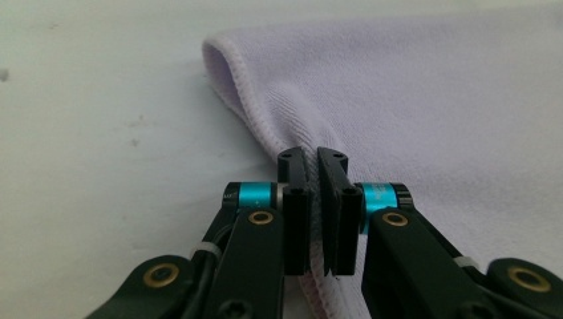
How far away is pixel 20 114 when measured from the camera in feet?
0.346

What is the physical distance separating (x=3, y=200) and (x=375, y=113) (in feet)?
0.487

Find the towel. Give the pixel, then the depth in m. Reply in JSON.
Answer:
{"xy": [219, 56], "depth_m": 0.109}

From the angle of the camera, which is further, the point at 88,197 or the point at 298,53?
the point at 298,53

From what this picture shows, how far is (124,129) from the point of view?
113mm

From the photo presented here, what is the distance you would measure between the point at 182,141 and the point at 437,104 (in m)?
0.143

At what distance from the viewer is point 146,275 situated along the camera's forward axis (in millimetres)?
55

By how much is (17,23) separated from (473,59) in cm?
26.5

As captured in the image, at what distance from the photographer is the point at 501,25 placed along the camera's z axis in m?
0.236

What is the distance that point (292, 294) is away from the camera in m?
0.083

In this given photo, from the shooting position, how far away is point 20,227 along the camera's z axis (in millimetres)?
87

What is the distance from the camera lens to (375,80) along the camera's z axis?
158 millimetres

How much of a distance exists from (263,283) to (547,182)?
0.599 feet

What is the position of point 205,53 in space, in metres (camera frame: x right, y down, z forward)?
(-0.030, -0.041, 0.111)

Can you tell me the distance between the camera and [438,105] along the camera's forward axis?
0.168 meters

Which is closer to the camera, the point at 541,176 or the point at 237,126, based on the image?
the point at 237,126

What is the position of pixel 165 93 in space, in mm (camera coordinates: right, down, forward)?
(-51, -29, 127)

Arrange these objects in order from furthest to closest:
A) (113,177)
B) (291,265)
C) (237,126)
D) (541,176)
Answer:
1. (541,176)
2. (237,126)
3. (113,177)
4. (291,265)
